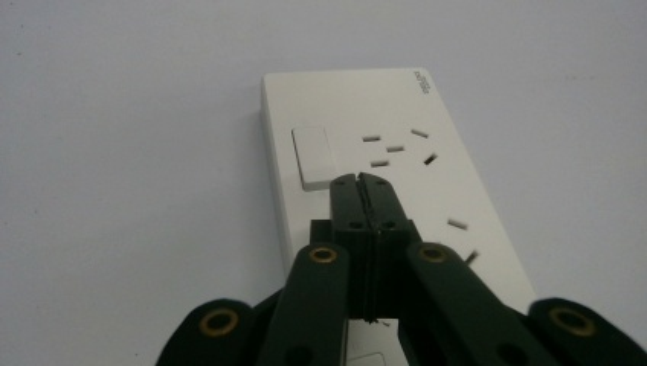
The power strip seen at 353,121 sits 15 centimeters from the camera.
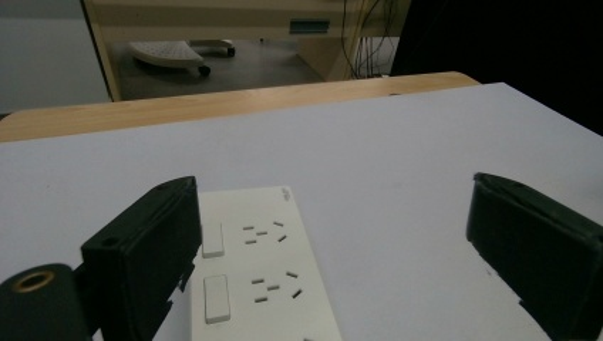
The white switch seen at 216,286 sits 19 centimeters from the camera.
